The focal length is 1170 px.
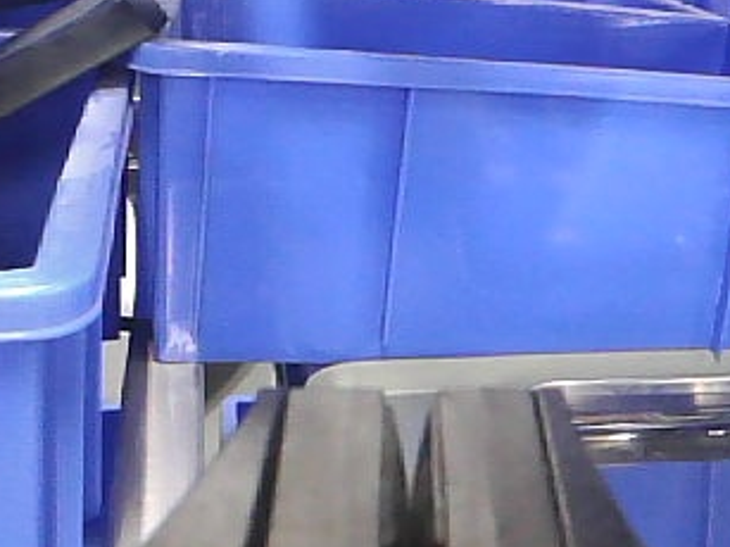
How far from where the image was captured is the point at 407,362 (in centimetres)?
65.9

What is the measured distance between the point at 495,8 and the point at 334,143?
14.37 inches

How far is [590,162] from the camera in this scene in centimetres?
63.2

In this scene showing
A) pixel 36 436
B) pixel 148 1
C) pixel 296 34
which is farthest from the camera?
pixel 296 34

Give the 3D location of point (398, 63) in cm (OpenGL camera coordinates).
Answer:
(1.7, 10.7, -59.0)

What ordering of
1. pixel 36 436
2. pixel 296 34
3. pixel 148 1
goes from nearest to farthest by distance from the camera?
1. pixel 36 436
2. pixel 148 1
3. pixel 296 34

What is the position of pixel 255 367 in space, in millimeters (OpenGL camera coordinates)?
(-59, -50, -650)

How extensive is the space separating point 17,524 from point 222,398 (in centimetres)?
25.0

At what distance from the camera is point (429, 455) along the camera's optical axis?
0.11m

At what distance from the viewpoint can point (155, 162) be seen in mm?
604

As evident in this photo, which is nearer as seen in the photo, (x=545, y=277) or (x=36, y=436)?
(x=36, y=436)

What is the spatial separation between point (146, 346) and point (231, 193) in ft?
0.32

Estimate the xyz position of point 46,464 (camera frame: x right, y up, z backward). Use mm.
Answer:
(-98, -58, -374)

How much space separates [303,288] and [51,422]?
0.903 ft

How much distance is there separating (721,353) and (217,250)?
0.30 metres

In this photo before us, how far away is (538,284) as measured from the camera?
2.153ft

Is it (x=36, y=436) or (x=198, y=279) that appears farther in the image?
(x=198, y=279)

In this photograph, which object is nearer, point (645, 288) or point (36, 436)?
point (36, 436)

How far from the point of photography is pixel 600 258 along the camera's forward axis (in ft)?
2.15

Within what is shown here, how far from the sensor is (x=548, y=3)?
0.92 meters

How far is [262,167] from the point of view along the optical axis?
0.61 meters

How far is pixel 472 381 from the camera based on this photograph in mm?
639

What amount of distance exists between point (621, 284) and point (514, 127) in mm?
116
